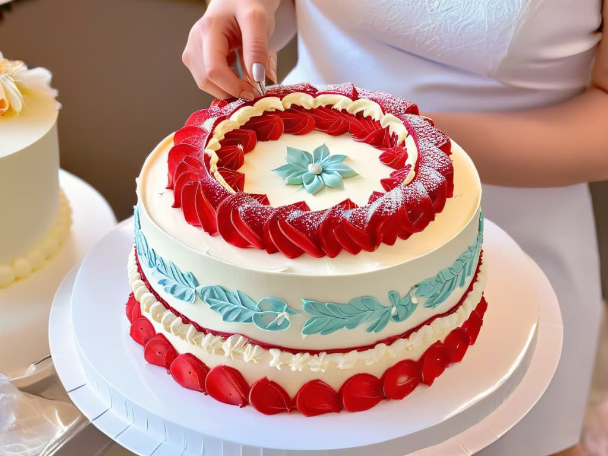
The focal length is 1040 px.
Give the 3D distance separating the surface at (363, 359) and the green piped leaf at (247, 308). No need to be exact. They're about 9 cm apart.
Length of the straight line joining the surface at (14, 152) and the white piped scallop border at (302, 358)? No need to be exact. 35 cm or so.
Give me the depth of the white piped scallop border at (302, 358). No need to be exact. Somewhere near 75 cm.
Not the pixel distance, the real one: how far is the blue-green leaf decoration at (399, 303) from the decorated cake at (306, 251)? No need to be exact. It comes to 8 cm.
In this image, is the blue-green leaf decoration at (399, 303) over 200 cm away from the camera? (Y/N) N
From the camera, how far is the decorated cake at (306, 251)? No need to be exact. The camera is 73 cm from the decorated cake at (306, 251).
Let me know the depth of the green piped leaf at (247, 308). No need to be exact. Estimated at 73 cm.
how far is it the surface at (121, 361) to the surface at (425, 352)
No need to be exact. Somewhere around 23 cm.
